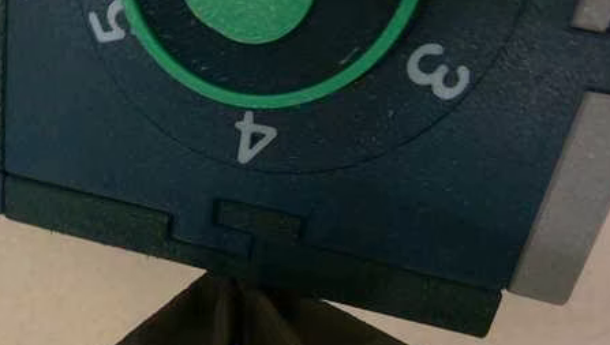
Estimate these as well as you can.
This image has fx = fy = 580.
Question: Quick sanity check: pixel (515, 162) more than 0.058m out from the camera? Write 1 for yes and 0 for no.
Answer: 1

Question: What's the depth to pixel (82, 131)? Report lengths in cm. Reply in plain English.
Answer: Pixel (82, 131) appears at a camera distance of 10.0cm.

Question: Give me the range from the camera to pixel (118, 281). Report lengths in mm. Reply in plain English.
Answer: The distance between the lens and pixel (118, 281) is 223mm.

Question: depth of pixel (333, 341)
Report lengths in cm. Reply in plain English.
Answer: The estimated depth of pixel (333, 341) from the camera is 9.2cm.

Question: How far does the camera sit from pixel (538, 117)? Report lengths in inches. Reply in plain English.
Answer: Pixel (538, 117) appears at a camera distance of 3.8in.

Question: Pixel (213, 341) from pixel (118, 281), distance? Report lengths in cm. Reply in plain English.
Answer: Between pixel (213, 341) and pixel (118, 281), the distance is 14.7cm.

